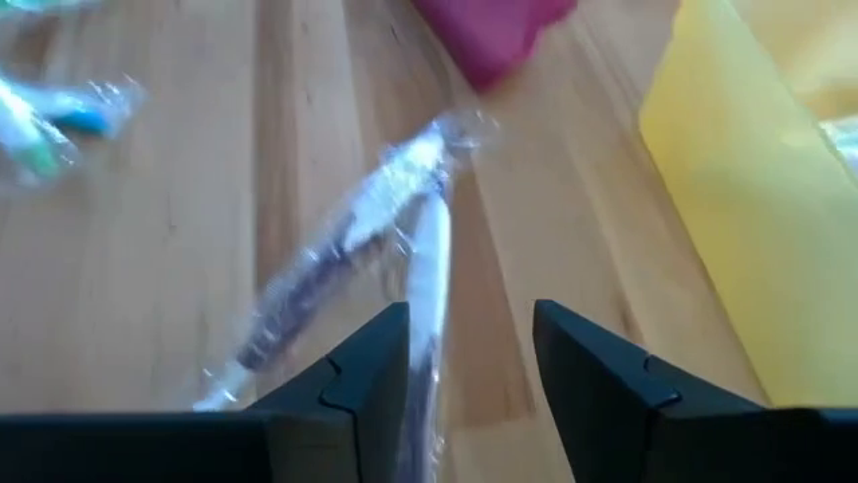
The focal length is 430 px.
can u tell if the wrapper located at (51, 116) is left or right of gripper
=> left
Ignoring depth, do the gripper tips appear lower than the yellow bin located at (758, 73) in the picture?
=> yes
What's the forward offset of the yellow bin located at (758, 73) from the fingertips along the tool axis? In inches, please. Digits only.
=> 1.4
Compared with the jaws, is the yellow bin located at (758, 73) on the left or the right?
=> right
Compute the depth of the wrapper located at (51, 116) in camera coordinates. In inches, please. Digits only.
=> 6.6
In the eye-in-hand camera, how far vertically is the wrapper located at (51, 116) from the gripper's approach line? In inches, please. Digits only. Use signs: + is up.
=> 1.7
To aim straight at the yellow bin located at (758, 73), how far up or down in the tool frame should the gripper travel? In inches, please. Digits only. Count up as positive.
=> 2.3
